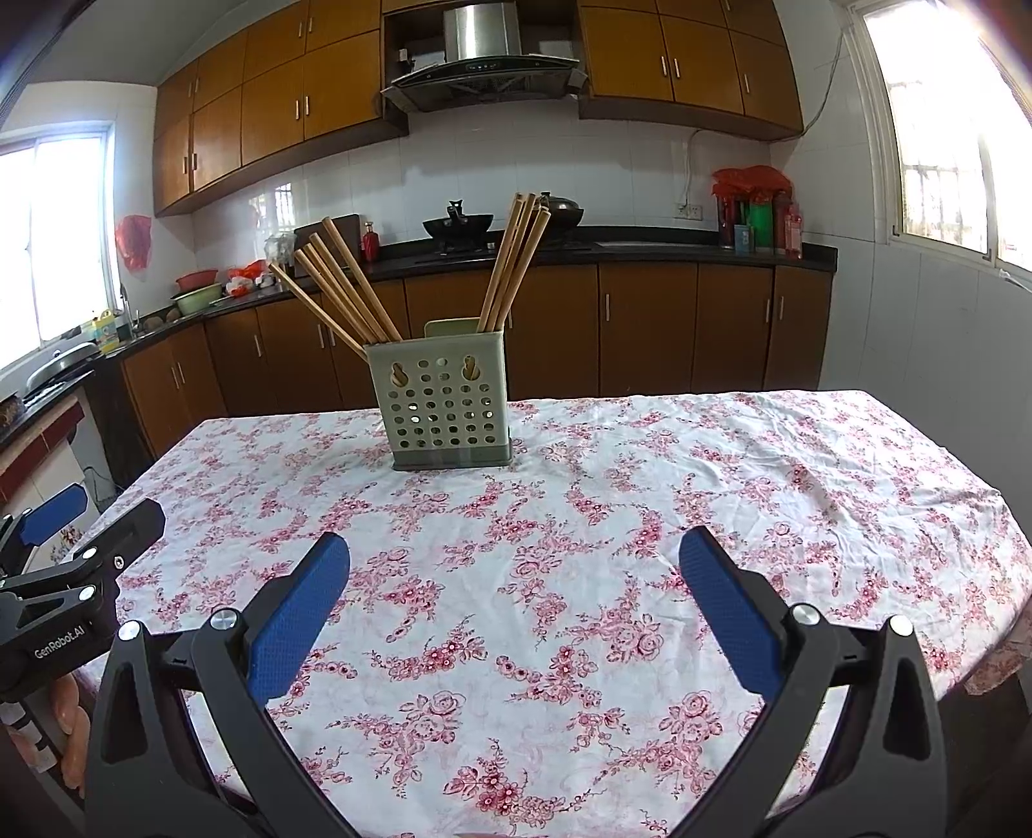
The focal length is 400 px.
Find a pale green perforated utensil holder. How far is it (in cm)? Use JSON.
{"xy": [438, 385], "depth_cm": 37.0}
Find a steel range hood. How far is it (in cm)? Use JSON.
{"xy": [510, 80], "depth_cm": 127.2}
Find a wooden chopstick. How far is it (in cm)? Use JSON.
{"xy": [378, 309], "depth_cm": 32.1}
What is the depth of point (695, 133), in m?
1.555
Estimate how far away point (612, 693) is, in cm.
18.5
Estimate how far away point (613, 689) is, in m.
0.187
